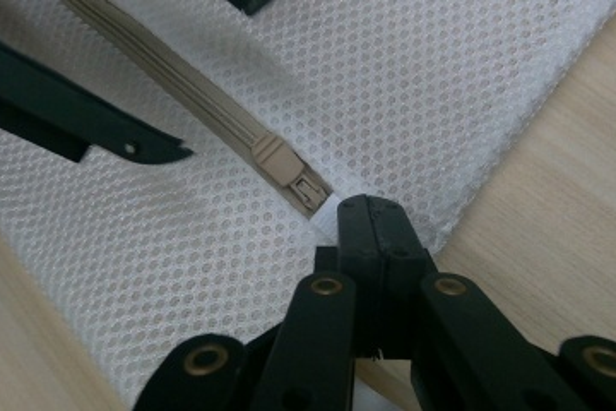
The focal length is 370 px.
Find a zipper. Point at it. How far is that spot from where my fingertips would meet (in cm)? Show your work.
Where the fingertips would meet: pixel (364, 226), depth ≈ 11.2 cm
Zipper: pixel (266, 151), depth ≈ 12.2 cm
Ahead = object depth − fingertip depth = 12.2 − 11.2 = 1.0 cm
Right of the fingertips ≈ -3.1 cm
Down from the fingertips ≈ -2.4 cm
Total distance = √(ahead² + right² + down²) = √(1.0² + (-3.1)² + (-2.4)²) = 4.0 cm
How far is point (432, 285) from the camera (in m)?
0.06
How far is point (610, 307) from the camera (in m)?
0.10
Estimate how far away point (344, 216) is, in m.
0.09
